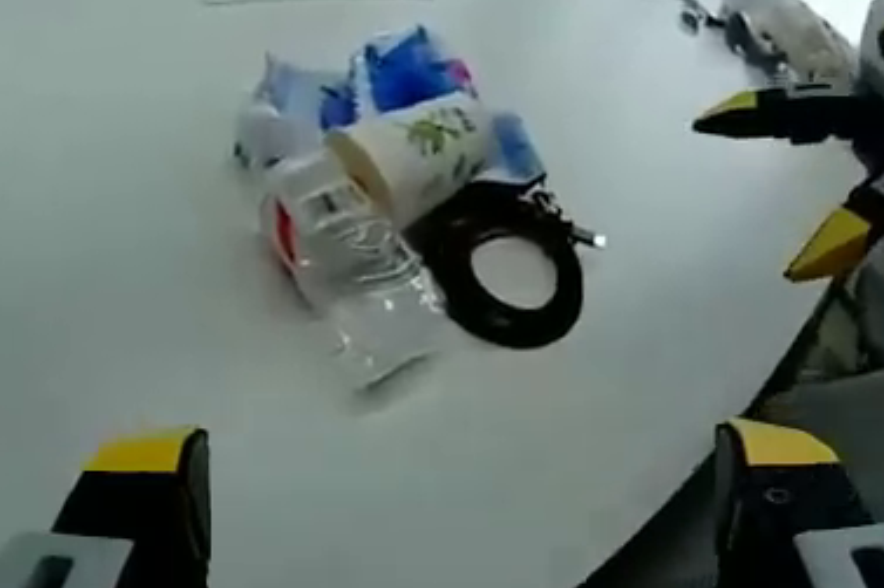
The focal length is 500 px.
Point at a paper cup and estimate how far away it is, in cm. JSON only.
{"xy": [411, 155], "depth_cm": 25.6}
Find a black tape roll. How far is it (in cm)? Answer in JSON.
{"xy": [488, 209], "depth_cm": 33.8}
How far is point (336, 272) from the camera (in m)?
0.238
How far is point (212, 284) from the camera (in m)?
0.250
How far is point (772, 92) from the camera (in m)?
0.263
